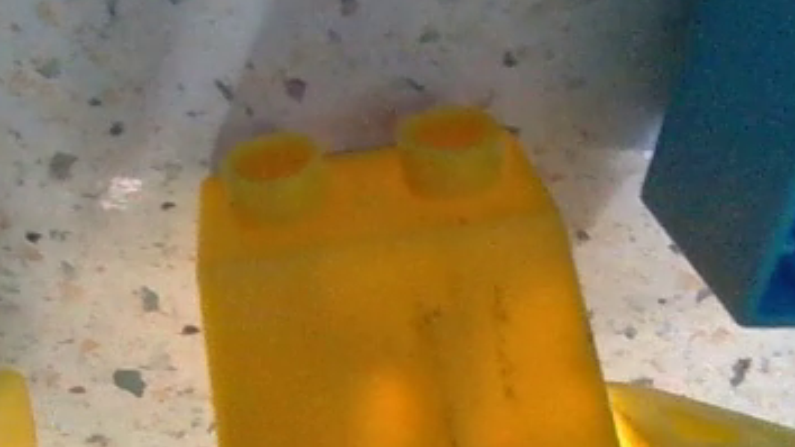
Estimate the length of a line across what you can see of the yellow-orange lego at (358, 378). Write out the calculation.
Actual span ≈ 3.1 cm
Opposite edges: (214, 401), (591, 343)
Apparent span = √((591 − 214)² + (401 − 343)²) = 381 px
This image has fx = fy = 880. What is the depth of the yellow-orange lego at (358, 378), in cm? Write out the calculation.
Distance from the camera = focal length × actual span ÷ apparent span = 880 × 3.1 ÷ 381 = 7.2 cm
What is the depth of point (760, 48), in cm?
7.1
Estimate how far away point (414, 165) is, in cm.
7.8
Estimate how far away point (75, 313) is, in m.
0.09
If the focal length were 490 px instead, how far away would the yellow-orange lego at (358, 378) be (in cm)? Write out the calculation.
Distance from the camera = focal length × actual span ÷ apparent span = 490 × 3.1 ÷ 381 = 4.0 cm
